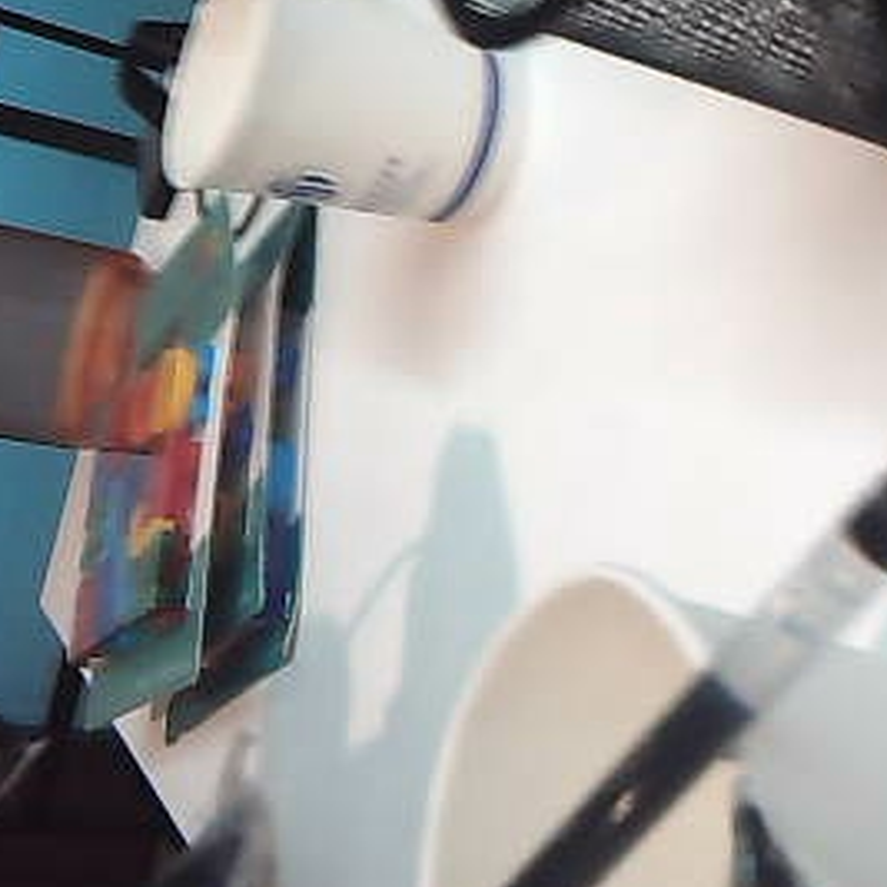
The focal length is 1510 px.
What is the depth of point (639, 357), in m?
0.356
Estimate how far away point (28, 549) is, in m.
2.813
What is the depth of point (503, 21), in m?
0.226
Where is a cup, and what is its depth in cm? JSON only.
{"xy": [317, 94], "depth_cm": 39.8}
